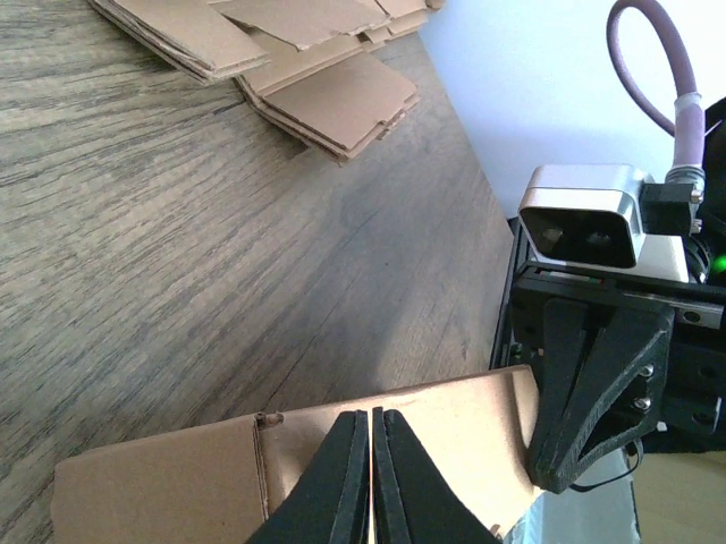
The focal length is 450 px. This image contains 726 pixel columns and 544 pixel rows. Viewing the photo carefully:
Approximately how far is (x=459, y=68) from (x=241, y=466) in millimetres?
640

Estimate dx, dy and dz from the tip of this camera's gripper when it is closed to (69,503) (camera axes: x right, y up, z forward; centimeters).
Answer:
(-8.3, -2.9, 2.7)

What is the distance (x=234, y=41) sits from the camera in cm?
21.5

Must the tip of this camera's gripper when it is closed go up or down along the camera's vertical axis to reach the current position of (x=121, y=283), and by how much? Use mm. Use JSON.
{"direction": "up", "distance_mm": 32}

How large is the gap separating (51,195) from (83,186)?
1.2 centimetres

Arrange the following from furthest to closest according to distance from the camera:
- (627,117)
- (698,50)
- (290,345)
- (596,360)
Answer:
(627,117), (698,50), (290,345), (596,360)

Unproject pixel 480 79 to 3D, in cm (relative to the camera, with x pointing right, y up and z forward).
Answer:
(15.7, 27.3, 61.4)

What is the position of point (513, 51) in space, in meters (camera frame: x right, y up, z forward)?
(0.193, 0.298, 0.584)

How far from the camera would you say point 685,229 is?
165mm

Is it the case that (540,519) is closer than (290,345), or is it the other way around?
(290,345)

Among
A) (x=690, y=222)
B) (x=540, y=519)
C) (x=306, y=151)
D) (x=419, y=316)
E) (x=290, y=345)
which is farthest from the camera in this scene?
(x=540, y=519)

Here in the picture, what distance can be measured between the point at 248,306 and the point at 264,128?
11.1 cm

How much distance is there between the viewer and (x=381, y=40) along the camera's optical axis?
403 millimetres

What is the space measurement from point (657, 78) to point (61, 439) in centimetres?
68.0

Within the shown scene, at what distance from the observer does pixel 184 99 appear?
21.3 centimetres

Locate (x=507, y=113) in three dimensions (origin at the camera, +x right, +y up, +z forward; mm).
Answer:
(198, 229, 625)

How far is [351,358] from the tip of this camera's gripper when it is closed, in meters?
0.166

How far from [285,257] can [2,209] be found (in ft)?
0.406

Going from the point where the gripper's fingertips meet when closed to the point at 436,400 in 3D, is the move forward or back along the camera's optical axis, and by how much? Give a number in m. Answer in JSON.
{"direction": "forward", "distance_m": 0.043}

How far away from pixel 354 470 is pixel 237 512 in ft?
0.108

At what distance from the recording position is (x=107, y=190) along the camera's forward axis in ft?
0.553

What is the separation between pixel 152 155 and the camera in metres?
0.189

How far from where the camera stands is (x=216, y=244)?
8.01 inches

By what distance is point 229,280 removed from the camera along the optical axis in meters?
0.204

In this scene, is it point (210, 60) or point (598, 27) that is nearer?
point (210, 60)

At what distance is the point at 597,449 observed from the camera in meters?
0.186

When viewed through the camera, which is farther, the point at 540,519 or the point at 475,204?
the point at 475,204
